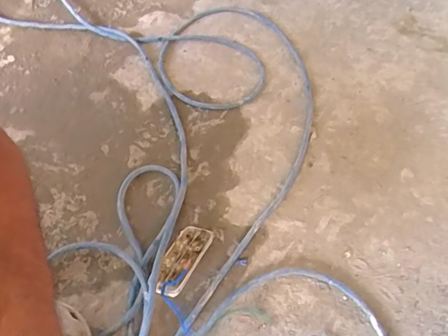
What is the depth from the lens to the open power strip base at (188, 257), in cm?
55.0
